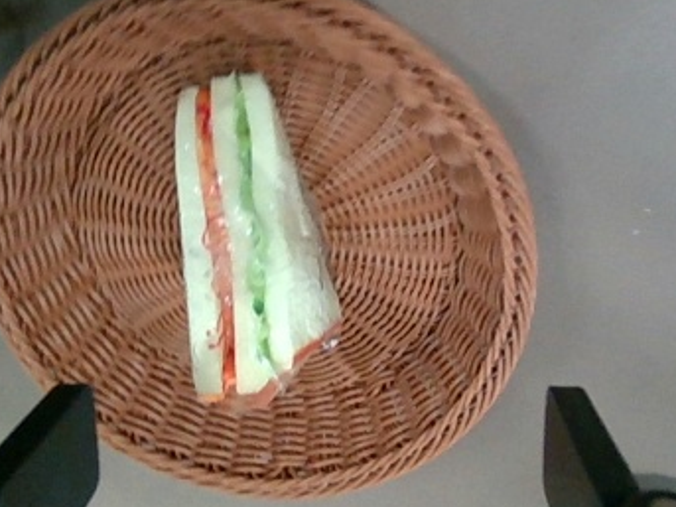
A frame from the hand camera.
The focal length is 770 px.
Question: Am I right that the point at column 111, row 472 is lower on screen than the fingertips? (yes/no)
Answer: Yes

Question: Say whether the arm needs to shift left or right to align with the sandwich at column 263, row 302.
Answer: Left

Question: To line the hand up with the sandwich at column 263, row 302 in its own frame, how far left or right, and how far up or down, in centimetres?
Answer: Left: 4 cm, down: 4 cm

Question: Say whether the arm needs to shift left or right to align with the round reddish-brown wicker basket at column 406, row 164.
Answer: Right

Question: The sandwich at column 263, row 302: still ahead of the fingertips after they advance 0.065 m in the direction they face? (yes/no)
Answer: Yes

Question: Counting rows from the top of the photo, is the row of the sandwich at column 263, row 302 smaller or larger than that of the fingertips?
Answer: Smaller

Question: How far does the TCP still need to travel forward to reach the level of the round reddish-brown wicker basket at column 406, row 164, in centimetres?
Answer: 24 cm

